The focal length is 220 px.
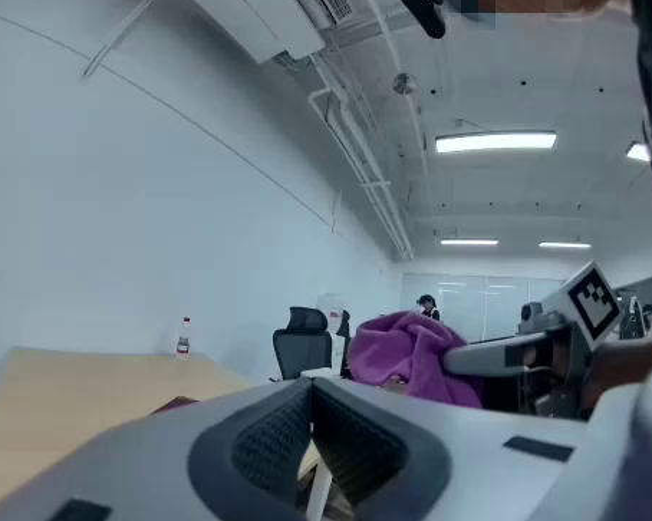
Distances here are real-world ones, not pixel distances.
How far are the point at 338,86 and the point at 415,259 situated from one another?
15.377 ft

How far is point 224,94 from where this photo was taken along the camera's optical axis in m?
1.277

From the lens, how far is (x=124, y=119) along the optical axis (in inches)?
29.10

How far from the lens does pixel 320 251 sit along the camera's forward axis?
2.447 m

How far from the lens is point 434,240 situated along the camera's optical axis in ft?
17.354

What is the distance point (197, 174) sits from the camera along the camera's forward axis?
3.829ft

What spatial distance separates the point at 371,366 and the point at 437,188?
15.183 ft

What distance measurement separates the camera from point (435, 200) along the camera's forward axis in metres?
4.399

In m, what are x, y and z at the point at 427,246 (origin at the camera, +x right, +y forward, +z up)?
(2.607, 5.384, 0.381)

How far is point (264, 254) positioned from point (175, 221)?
0.755 metres

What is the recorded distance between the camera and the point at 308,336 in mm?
1439

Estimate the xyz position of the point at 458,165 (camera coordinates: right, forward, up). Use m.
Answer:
(2.248, 3.257, 1.597)

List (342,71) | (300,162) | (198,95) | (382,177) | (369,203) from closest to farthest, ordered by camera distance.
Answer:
1. (198,95)
2. (342,71)
3. (300,162)
4. (382,177)
5. (369,203)

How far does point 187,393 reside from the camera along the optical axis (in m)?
0.633

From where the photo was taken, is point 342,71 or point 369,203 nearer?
point 342,71

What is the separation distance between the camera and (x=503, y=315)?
4139 mm

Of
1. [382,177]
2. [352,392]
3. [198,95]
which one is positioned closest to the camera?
[352,392]

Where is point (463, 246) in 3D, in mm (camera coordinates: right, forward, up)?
(3413, 4998, 377)

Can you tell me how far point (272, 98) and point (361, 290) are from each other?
2.941m

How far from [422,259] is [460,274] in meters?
0.991

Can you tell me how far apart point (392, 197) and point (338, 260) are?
1255 millimetres

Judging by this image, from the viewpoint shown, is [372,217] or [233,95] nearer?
[233,95]

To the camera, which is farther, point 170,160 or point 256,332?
point 256,332
